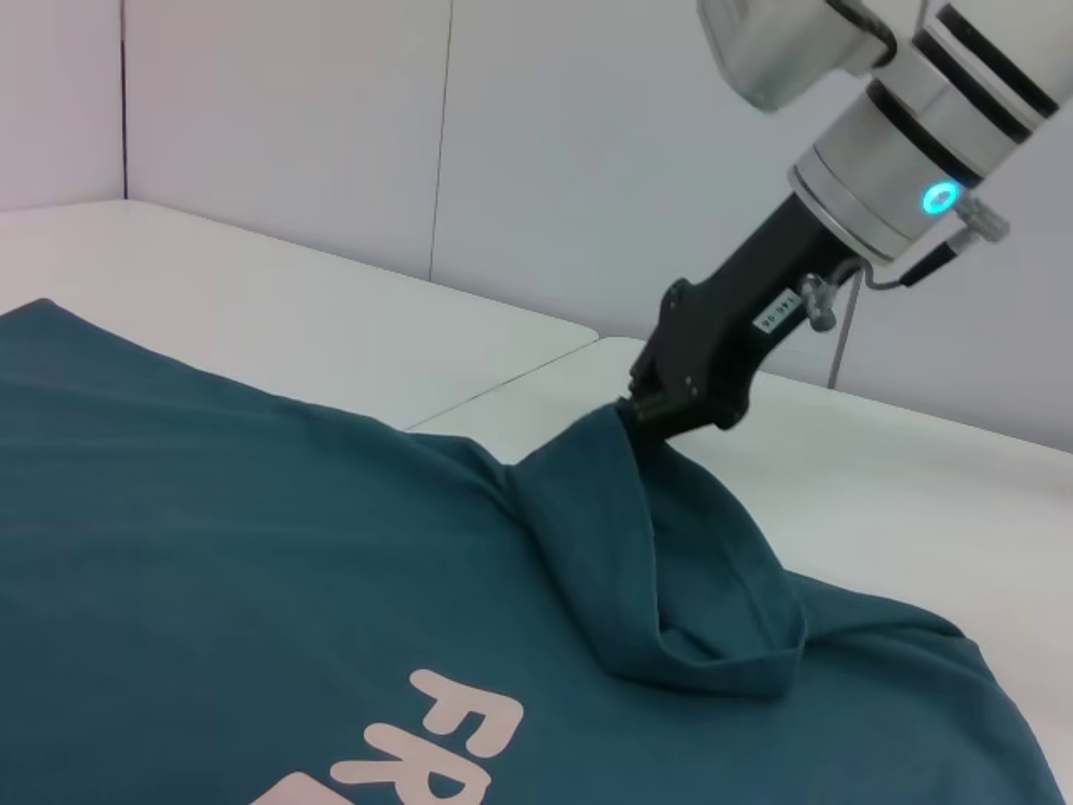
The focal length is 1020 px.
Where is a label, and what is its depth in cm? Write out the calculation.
Pixel: (788, 301)
Edges: (761, 329), (796, 294)
Apparent size = sqrt((796 - 761)^2 + (329 - 294)^2) = 49 px
Real size: about 2.3 cm
Depth = focal length * real size / apparent size = 1020 * 2.3 / 49 = 47.9 cm
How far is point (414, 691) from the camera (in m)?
0.390
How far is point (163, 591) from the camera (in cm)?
43.1
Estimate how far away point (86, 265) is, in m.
0.871
